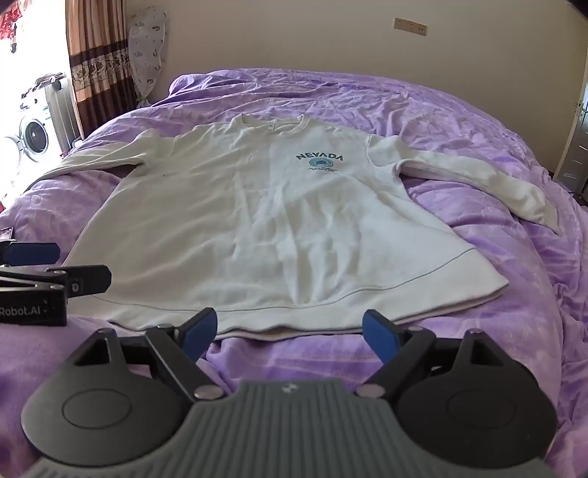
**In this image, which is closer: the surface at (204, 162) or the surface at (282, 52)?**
surface at (204, 162)

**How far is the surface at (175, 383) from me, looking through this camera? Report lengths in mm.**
63

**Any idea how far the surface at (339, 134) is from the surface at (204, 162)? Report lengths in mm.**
324

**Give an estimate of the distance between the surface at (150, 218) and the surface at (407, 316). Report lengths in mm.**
348

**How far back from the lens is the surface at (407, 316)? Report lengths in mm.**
210

